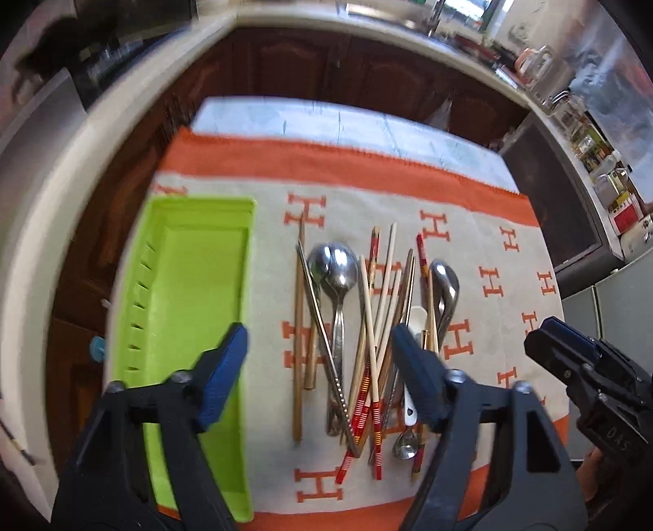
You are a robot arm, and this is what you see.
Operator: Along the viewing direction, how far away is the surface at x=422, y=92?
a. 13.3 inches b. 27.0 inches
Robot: b
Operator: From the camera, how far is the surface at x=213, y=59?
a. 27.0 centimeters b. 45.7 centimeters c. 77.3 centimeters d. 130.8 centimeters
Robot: b
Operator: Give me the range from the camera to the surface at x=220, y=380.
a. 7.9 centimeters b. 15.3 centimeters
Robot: a
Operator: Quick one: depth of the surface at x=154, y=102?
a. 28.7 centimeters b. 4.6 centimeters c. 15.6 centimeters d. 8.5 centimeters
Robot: a
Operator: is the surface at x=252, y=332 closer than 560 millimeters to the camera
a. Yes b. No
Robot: a
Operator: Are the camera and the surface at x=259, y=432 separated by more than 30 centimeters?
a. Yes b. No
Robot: b
